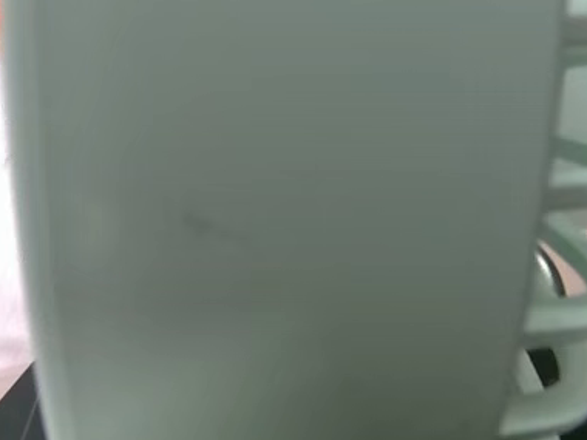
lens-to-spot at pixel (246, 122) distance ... 2.0 inches
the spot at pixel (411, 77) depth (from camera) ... 2.1 inches
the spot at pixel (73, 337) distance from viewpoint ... 2.1 inches
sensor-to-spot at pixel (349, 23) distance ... 2.0 inches
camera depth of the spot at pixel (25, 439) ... 2.6 inches
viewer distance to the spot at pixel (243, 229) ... 2.1 inches
